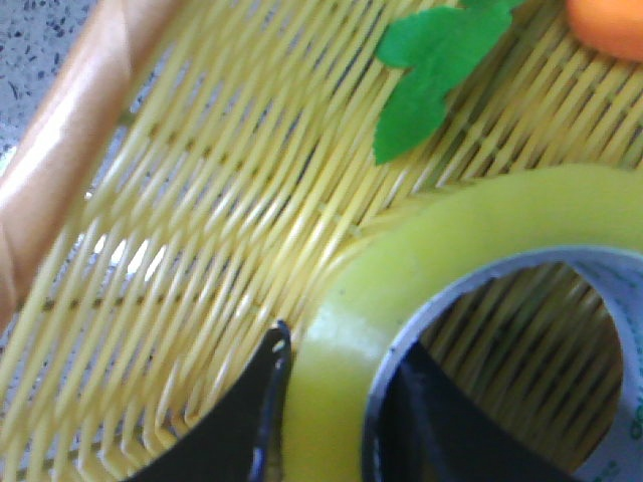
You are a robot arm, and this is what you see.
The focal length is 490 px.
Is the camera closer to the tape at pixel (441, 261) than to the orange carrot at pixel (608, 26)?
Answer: yes
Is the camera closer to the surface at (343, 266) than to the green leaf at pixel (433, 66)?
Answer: yes
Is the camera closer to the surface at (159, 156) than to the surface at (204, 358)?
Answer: yes
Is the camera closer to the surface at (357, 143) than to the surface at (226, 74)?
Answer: no
